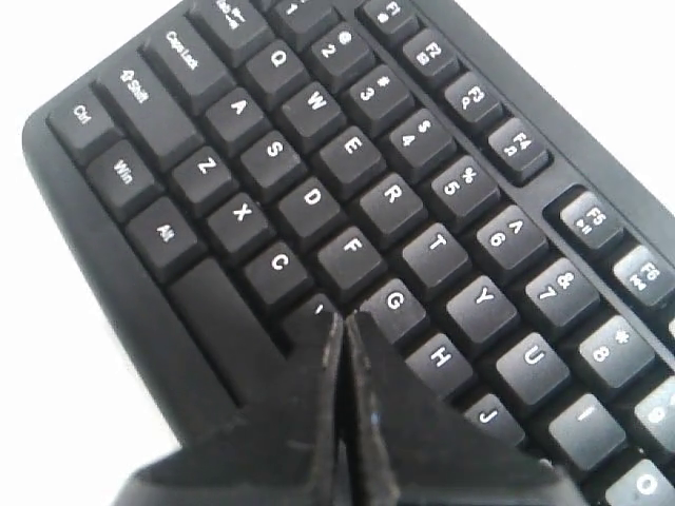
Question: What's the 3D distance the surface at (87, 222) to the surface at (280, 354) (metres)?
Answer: 0.074 m

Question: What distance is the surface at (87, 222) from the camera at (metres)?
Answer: 0.162 m

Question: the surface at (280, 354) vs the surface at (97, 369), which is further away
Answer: the surface at (97, 369)

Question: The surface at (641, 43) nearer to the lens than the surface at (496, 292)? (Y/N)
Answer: N

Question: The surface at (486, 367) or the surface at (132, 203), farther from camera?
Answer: the surface at (132, 203)

